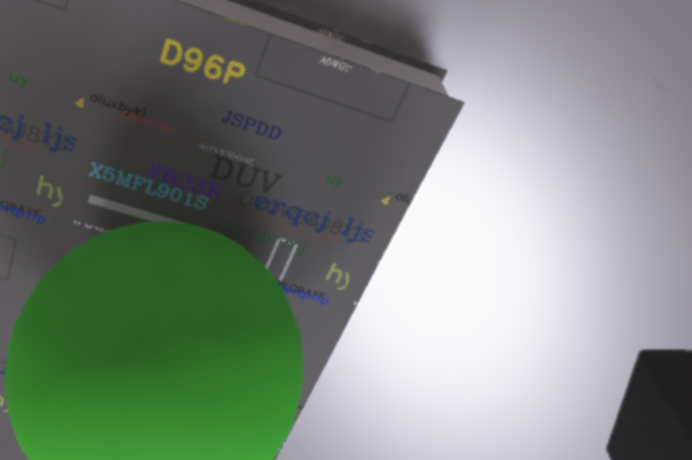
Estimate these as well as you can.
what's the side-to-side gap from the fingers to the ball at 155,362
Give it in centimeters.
2.6 to the left
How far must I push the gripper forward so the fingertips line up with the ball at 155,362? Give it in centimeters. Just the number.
3.5
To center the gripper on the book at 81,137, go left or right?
left
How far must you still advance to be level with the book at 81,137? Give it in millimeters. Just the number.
92
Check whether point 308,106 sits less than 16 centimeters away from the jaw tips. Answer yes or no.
yes
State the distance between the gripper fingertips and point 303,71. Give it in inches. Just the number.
3.7
